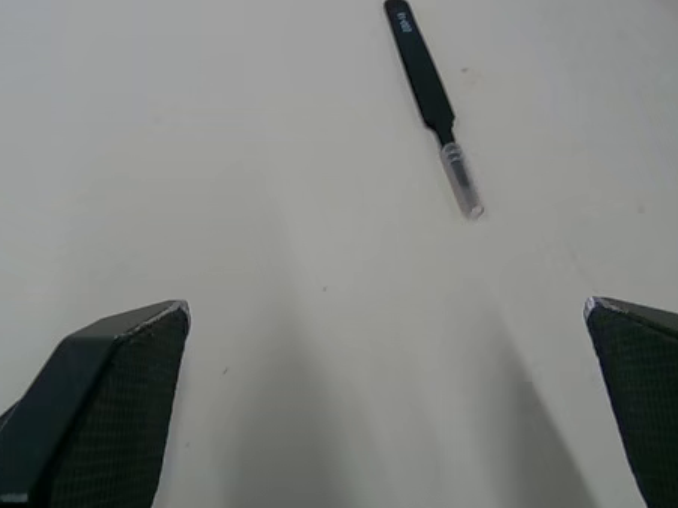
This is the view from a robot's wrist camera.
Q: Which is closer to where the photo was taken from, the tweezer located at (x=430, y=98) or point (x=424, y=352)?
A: point (x=424, y=352)
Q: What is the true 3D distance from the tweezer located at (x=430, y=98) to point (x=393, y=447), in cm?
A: 10.9 centimetres
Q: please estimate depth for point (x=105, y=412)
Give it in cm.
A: 6.8 centimetres
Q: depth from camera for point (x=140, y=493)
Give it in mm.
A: 81 millimetres
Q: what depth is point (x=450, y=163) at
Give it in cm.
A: 16.5 centimetres
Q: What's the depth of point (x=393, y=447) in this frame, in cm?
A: 11.6 centimetres
